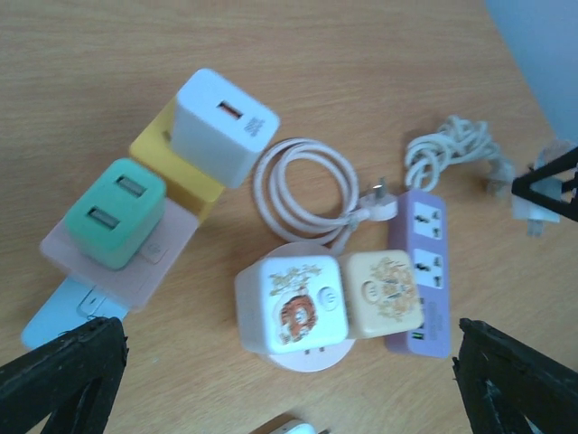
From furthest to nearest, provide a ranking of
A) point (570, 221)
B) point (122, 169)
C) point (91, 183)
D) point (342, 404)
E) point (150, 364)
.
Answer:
point (570, 221)
point (342, 404)
point (91, 183)
point (150, 364)
point (122, 169)

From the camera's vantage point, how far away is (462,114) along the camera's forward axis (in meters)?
0.483

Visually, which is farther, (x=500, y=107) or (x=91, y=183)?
(x=500, y=107)

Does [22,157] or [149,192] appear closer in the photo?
[149,192]

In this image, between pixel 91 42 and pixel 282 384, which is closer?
pixel 282 384

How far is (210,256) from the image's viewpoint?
0.290 metres

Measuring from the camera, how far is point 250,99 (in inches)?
7.32

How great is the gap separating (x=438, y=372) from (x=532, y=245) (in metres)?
0.234

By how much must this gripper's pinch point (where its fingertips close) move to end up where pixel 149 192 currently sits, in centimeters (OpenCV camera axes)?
(-6.1, -4.4, 6.0)

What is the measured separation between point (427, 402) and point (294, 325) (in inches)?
8.01

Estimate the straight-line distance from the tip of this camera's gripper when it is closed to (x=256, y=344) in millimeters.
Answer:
129

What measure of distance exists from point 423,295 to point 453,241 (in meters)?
0.111

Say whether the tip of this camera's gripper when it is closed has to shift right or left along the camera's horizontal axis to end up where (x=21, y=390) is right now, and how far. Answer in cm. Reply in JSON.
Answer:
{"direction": "left", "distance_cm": 4.6}

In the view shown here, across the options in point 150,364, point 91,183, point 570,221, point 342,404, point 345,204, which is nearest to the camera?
point 150,364

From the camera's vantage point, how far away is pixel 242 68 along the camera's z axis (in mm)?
362

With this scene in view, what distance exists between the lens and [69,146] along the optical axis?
0.897ft

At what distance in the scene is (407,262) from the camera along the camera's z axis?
25.5 centimetres

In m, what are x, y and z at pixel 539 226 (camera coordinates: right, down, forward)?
(0.242, 0.012, 0.335)

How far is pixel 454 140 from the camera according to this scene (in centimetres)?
41.1

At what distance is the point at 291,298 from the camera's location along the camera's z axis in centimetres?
21.1

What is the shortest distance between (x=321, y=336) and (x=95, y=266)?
13.1cm

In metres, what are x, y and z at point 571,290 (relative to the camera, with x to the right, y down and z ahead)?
(0.371, 0.099, 0.455)

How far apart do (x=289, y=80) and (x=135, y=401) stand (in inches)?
12.81

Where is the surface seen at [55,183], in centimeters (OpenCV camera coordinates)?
(-17.2, -2.3, 26.2)

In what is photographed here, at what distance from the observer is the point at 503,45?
59.0cm

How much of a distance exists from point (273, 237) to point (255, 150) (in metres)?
0.148

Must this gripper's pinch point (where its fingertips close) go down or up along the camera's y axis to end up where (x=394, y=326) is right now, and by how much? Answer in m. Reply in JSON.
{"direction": "down", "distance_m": 0.041}
